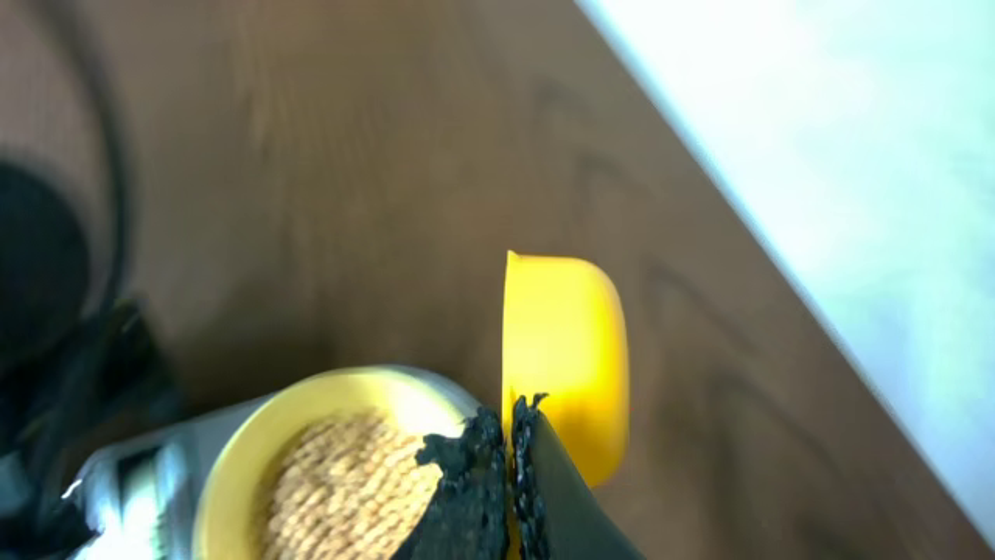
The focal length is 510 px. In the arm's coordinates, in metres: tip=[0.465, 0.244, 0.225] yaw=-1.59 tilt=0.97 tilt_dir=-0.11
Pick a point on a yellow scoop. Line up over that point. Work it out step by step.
Yellow scoop: pixel (568, 358)
Spot straight below the gripper: (437, 536)
Offset right in the image ≈ 0.018 m
Offset up in the image ≈ 0.023 m
Image right, in the arm's axes = (cos(yaw), sin(yaw)) = (cos(-1.59), sin(-1.59)) = (-0.019, -1.000)
Image up, in the arm's axes = (-sin(yaw), cos(yaw)) = (1.000, -0.019)
Move = offset right × image right + offset up × image up = 0.018 × (-0.019, -1.000) + 0.023 × (1.000, -0.019) = (0.023, -0.018) m
Goal = tip + move = (0.465, 0.244) + (0.023, -0.018) = (0.488, 0.226) m
Distance to move = √(0.023² + (-0.018)²) = 0.029 m
Lined up already (within 0.02 m)? 0.029 ≥ 0.02, so no
